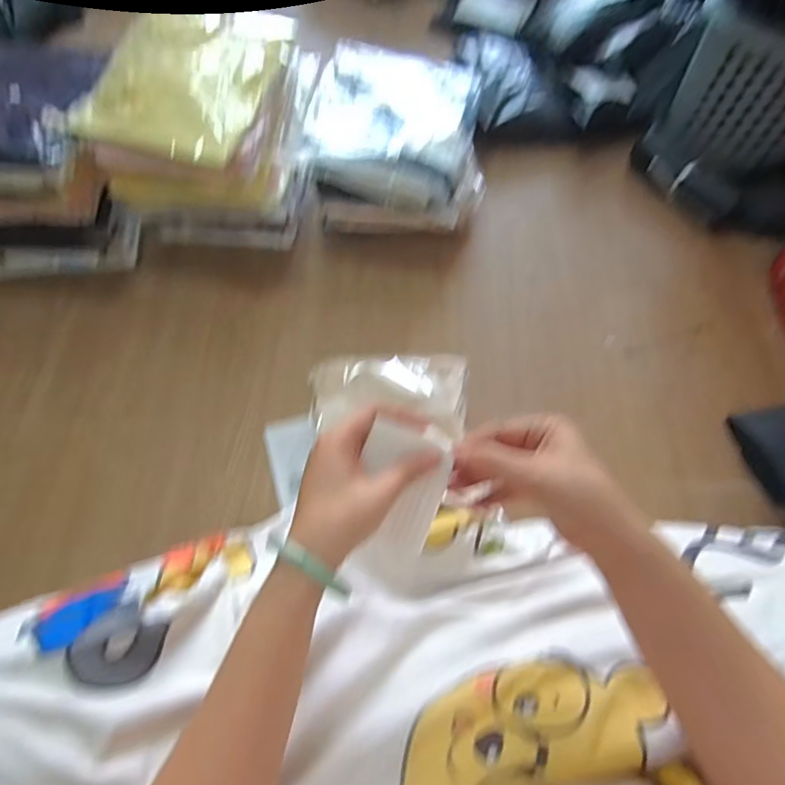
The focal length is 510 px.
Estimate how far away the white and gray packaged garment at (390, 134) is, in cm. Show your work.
Edges: (303, 124), (475, 124)
Real size ≈ 26.7 cm
Apparent size = 475 - 303 = 172 px
Distance = focal length * real size / apparent size = 510 * 26.7 / 172 = 79.2 cm
